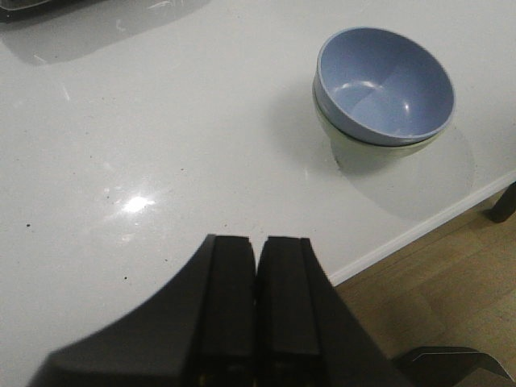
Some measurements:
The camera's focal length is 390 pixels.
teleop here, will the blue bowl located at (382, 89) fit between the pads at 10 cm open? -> nope
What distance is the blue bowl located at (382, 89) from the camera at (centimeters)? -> 42.3 cm
